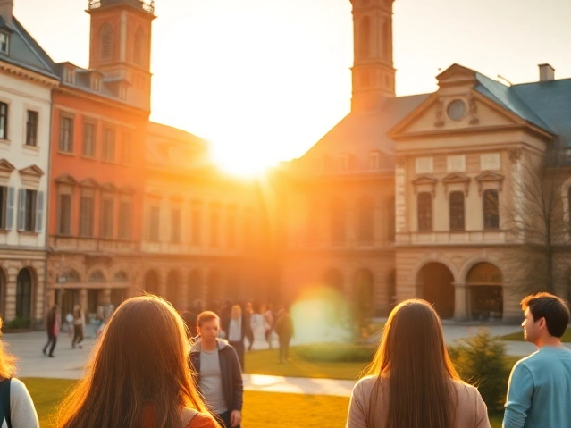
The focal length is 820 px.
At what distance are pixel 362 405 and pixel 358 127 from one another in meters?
59.7

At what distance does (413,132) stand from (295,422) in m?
38.3

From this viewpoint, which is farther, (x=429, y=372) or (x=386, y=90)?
(x=386, y=90)

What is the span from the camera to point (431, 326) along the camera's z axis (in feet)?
12.7

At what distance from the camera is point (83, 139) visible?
43.1 meters

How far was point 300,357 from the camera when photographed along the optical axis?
28253 mm

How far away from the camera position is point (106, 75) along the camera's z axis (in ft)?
176

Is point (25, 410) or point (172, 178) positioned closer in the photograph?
point (25, 410)

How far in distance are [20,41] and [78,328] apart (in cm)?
1659

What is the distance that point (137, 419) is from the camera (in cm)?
285

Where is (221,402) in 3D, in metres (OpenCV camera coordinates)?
(-0.68, 1.99, 8.69)

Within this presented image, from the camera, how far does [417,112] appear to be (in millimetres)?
50869

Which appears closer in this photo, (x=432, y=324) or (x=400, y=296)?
(x=432, y=324)

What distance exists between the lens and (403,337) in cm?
387

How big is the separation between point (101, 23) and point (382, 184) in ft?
72.7

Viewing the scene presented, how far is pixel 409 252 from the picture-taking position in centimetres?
5143

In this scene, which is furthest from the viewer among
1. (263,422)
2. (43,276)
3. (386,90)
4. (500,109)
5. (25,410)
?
(386,90)

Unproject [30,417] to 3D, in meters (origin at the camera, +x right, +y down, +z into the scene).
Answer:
(-1.42, 1.14, 4.60)

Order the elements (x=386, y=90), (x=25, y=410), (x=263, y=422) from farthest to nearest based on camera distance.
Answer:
(x=386, y=90) → (x=263, y=422) → (x=25, y=410)

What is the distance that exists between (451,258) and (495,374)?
115ft

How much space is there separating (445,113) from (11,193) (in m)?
26.0

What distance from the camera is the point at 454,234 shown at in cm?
5011

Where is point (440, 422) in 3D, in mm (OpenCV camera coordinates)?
(709, 955, 3774)
